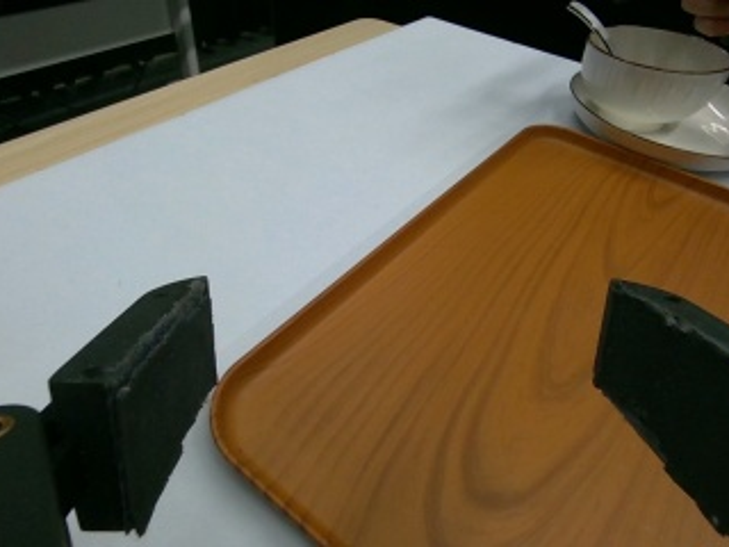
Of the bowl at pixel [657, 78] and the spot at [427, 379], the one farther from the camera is the bowl at pixel [657, 78].
